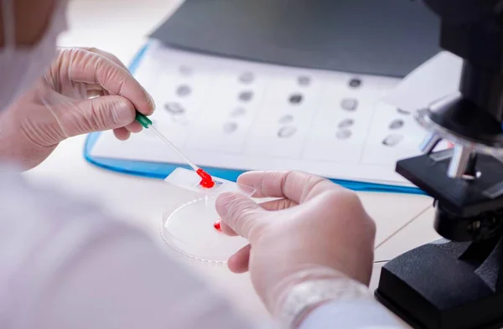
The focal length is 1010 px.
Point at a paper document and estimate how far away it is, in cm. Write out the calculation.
Pixel: (277, 117)
Opposite edges: (106, 132), (425, 132)
Apparent size = 425 - 106 = 319 px
Physical size ~ 30.1 cm
Distance = focal length * physical size / apparent size = 1010 * 30.1 / 319 = 95.3 cm
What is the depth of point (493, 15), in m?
0.601
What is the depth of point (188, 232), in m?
0.792
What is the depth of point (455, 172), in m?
0.678
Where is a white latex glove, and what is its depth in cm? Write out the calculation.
Pixel: (298, 232)
Opposite edges: (222, 220), (373, 244)
Apparent size = sqrt((373 - 222)**2 + (244 - 220)**2) = 153 px
Physical size ~ 10.3 cm
Distance = focal length * physical size / apparent size = 1010 * 10.3 / 153 = 68.0 cm
